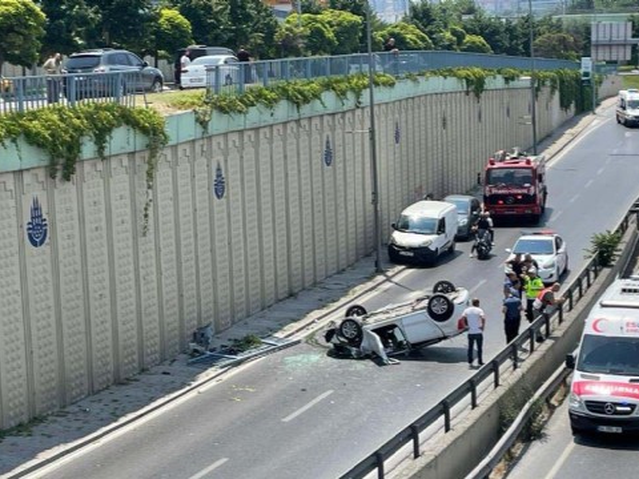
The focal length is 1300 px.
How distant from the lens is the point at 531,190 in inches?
2052

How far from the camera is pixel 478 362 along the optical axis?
29.7m

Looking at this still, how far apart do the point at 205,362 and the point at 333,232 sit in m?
13.4

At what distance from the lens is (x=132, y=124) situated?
2960 cm

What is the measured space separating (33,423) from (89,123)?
261 inches

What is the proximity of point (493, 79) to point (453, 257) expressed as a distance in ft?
86.4

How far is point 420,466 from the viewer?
19.1 metres

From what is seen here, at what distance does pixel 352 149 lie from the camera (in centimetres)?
4576

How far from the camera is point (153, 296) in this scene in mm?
30727

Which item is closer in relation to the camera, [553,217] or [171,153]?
[171,153]

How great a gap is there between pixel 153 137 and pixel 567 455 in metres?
12.5

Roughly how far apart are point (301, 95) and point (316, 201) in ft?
11.9

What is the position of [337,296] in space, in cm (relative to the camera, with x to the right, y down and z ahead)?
(55, 172, 3969)

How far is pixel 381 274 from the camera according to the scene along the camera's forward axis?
4320 cm

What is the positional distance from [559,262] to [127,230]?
16074mm

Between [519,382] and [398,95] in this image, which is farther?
[398,95]

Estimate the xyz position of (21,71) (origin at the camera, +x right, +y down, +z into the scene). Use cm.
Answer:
(-1130, -640, 4940)

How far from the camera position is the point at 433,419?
814 inches

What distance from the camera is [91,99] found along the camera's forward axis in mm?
28579

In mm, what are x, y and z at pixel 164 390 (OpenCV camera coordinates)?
(-3379, 3292, 28355)

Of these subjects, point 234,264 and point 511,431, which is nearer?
point 511,431

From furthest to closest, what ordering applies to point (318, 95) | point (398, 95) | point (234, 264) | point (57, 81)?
point (398, 95), point (318, 95), point (234, 264), point (57, 81)

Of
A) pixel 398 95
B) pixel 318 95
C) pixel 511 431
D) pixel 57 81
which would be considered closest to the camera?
pixel 511 431
